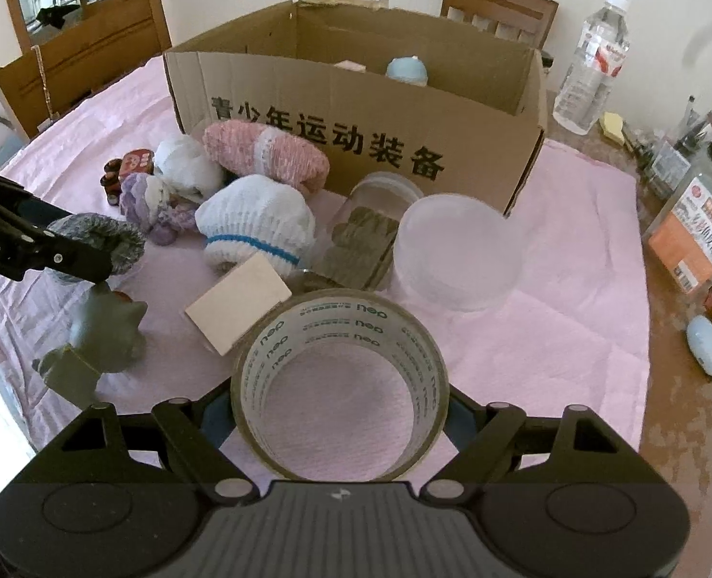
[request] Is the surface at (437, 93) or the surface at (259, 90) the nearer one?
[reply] the surface at (437, 93)
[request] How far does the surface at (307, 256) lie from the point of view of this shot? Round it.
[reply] about 20cm
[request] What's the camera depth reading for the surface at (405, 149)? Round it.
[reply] about 21cm
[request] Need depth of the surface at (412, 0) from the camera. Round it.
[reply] about 99cm
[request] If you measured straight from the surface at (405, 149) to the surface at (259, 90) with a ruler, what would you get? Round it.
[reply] about 11cm
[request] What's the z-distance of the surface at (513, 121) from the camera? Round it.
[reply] about 17cm
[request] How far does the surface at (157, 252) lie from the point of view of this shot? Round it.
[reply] about 23cm
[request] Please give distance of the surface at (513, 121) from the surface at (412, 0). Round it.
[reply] about 128cm
